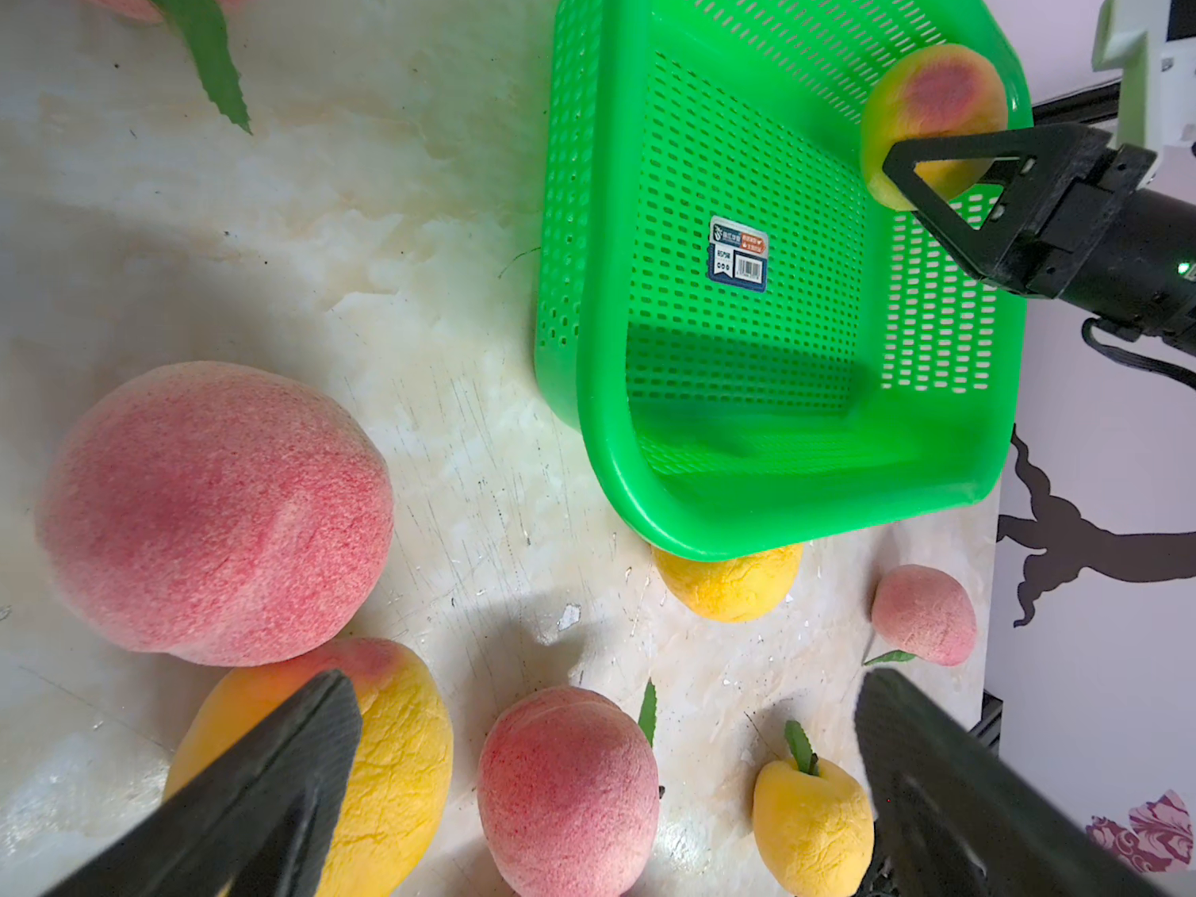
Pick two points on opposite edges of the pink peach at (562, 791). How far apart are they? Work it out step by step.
Physical span ≈ 7.1 cm
Opposite edges: (477, 791), (657, 791)
Span in the image = 657 - 477 = 180 px
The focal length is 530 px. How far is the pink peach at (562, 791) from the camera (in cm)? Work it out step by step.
Distance = focal length * physical span / span in the image = 530 * 7.1 / 180 = 20.9 cm
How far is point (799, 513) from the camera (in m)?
0.21
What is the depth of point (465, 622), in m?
0.23
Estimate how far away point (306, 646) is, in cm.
13.7
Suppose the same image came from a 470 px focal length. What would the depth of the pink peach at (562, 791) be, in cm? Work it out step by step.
Distance = focal length * physical span / span in the image = 470 * 7.1 / 180 = 18.5 cm
